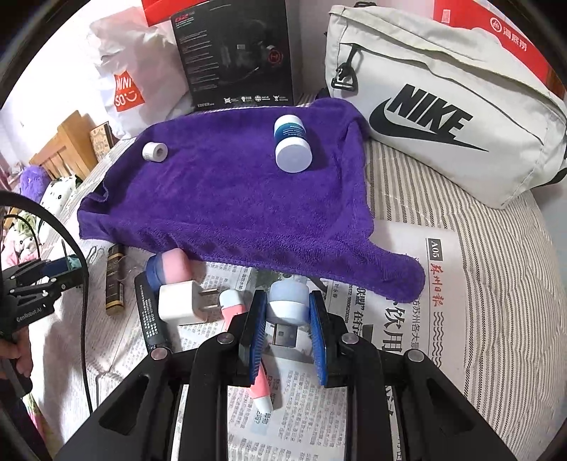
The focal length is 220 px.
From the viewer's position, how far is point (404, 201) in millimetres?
194

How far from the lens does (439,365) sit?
10.7cm

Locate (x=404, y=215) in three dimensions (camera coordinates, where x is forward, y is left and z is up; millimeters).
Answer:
(183, -109, 24)

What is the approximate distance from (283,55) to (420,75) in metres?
0.214

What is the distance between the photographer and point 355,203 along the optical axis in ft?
0.488

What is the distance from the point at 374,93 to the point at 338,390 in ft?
0.944

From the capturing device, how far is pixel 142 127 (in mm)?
339

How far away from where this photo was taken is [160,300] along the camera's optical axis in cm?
13.0

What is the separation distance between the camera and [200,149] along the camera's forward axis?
0.267m

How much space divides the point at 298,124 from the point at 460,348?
264 mm

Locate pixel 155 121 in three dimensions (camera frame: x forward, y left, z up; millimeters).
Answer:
(336, 271, 246)

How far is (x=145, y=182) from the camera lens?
244mm

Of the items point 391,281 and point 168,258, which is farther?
point 168,258

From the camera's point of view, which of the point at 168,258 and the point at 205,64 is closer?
the point at 168,258

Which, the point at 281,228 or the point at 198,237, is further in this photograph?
the point at 281,228

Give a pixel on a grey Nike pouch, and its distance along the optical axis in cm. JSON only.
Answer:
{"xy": [442, 106], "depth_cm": 15.1}

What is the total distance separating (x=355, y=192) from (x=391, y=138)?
13.4cm

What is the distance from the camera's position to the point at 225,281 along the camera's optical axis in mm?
163

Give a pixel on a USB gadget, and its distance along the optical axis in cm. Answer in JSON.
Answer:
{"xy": [286, 308], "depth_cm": 10.6}
